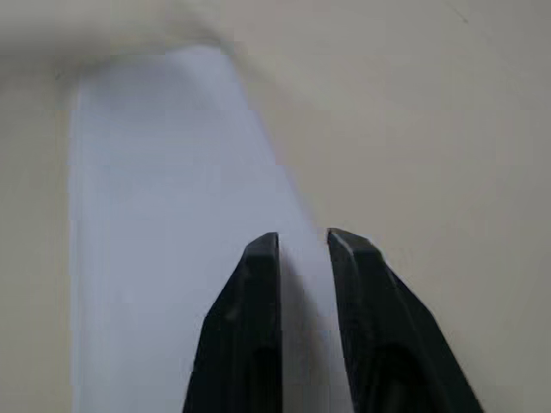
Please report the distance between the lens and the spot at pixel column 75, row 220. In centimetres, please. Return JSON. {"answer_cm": 12.4}
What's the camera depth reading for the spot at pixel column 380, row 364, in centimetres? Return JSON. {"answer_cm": 6.2}
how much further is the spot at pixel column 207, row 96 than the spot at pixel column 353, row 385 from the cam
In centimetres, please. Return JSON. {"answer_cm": 7.5}
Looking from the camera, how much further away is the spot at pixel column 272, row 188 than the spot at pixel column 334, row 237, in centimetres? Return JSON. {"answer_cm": 3.0}
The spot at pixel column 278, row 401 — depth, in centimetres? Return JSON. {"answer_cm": 6.8}
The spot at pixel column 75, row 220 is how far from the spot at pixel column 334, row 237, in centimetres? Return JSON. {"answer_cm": 9.4}
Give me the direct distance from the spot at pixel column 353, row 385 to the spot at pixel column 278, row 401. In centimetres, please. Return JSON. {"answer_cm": 1.9}
